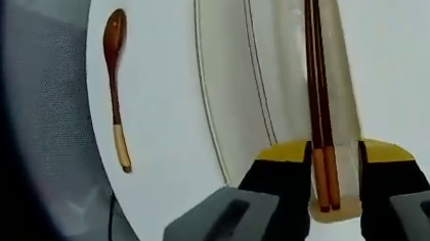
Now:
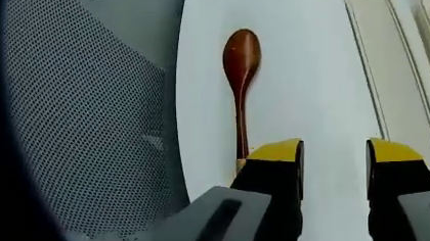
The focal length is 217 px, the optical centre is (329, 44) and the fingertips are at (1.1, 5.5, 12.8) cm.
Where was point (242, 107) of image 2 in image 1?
[113, 83]
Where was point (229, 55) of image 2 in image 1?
[107, 37]
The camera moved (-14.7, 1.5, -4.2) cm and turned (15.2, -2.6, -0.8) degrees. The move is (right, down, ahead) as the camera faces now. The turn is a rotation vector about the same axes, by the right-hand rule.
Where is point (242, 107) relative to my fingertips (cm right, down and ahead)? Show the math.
Same point in image 1: (113, 83)
Lens distortion: too large to triangulate
Depth ~ 17.8 cm
Right of the camera ~ -7.9 cm
Down from the camera ~ 5.7 cm
Offset = (right, down, depth) - fingertips = (-7.9, 5.7, 17.8) - (1.1, 5.5, 12.8) = (-9.0, 0.2, 5.0) cm
Between the fingers? no
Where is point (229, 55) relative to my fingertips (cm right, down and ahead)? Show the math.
Same point in image 1: (107, 37)
Lens distortion: too large to triangulate
Depth ~ 19.4 cm
Right of the camera ~ -9.7 cm
Down from the camera ~ 1.1 cm
Offset = (right, down, depth) - fingertips = (-9.7, 1.1, 19.4) - (1.1, 5.5, 12.8) = (-10.8, -4.4, 6.6) cm
Between the fingers? no
